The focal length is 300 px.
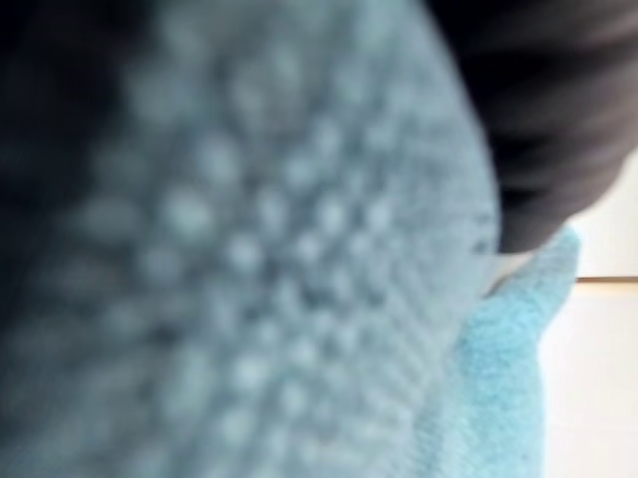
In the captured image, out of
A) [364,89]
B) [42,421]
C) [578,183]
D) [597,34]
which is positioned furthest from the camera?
[578,183]

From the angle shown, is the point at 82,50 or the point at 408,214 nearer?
the point at 82,50

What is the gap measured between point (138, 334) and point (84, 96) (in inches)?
0.86

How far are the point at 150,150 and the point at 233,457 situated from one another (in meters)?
0.035

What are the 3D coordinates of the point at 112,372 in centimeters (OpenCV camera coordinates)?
(-1.9, 1.1, 2.7)

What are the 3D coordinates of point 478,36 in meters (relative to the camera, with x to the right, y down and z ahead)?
(0.032, -0.045, 0.063)

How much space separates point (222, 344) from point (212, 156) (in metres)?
0.026

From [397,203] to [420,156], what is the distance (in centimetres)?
3.9

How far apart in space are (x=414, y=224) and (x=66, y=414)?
0.097 meters

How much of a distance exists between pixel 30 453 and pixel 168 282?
18 millimetres

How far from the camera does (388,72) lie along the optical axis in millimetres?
48

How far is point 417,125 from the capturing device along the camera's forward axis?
9.4 cm

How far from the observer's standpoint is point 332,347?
4.5 cm

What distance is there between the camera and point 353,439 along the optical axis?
7.7 centimetres

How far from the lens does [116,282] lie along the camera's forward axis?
0.027 m

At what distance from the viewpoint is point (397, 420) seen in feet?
0.265

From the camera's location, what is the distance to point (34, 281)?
0.024 meters

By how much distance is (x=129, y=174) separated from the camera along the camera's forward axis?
0.092 ft

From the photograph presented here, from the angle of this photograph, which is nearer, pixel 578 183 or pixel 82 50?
pixel 82 50

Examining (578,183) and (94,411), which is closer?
(94,411)

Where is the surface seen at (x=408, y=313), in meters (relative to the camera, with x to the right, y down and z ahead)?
(0.023, 0.018, 0.084)

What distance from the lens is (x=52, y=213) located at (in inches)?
0.99

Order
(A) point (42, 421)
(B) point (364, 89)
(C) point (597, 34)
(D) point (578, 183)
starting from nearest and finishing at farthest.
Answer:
(A) point (42, 421) → (B) point (364, 89) → (C) point (597, 34) → (D) point (578, 183)
